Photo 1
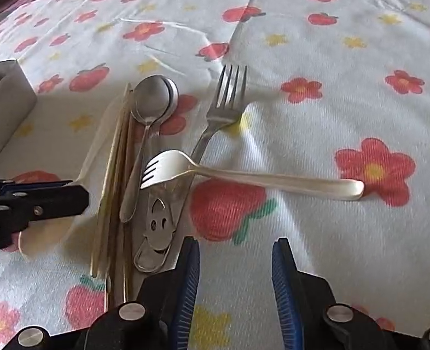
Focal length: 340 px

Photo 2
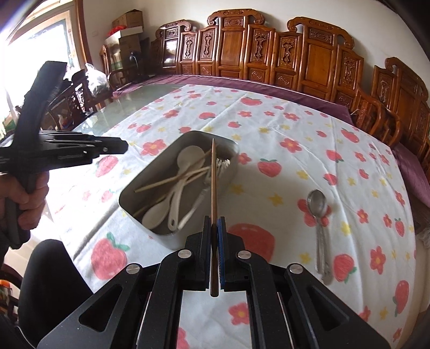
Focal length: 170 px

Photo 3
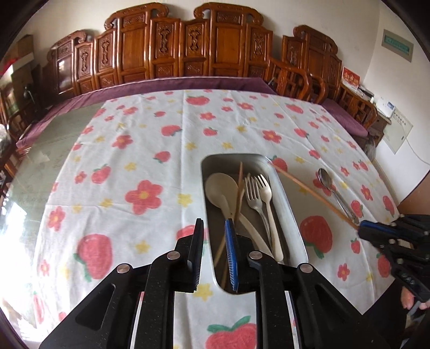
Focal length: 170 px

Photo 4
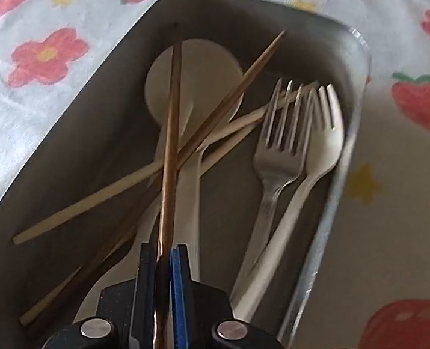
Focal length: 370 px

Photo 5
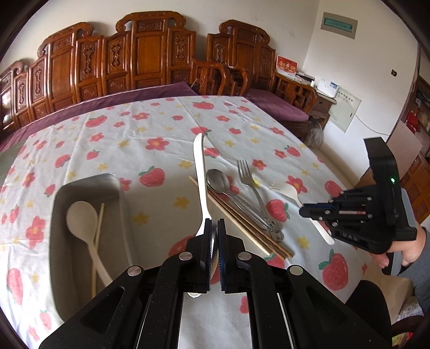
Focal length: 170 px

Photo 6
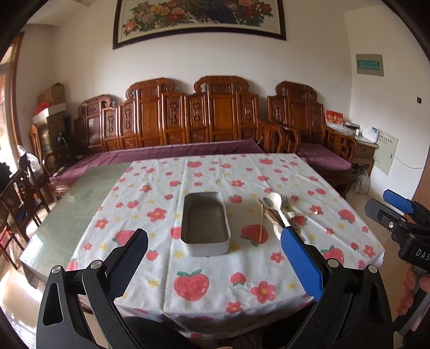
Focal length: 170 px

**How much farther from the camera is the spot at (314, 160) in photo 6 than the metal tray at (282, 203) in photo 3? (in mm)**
846 mm

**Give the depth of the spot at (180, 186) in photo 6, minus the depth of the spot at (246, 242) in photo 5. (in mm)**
434 mm

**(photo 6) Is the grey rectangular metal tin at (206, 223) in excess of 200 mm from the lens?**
yes

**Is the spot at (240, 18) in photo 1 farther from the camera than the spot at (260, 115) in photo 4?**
yes

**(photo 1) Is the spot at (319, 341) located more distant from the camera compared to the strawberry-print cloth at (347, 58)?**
no

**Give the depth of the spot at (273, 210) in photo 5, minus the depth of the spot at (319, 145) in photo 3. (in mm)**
-134 mm

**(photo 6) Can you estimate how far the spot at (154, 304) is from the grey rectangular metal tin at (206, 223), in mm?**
282 mm

